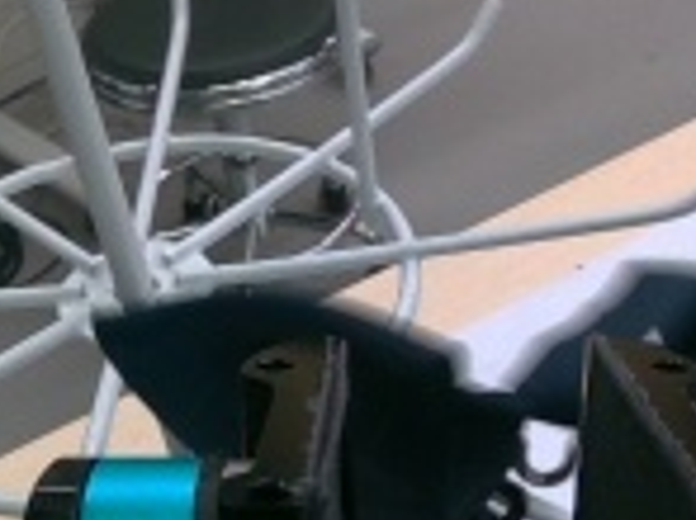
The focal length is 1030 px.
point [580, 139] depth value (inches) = 68.6
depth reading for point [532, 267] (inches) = 19.8
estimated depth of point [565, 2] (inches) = 83.0
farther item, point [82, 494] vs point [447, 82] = point [447, 82]
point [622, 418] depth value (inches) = 3.7
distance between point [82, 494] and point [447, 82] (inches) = 73.6
